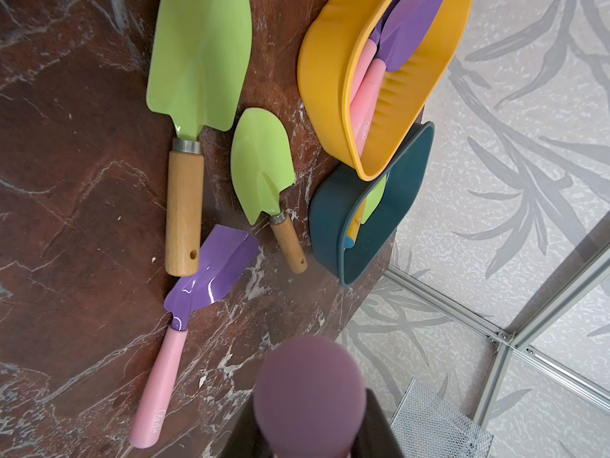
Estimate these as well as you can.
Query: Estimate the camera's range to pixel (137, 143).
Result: Roughly 7.4 in
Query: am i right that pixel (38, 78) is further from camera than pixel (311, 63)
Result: No
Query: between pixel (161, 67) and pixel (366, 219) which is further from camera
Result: Pixel (366, 219)
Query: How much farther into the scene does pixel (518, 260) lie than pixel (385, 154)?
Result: Roughly 13.0 in
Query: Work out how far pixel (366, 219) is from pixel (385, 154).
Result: Roughly 7.0 in
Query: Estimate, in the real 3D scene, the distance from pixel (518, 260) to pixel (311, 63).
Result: Roughly 27.0 in
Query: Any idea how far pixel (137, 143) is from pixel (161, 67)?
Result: Roughly 1.8 in
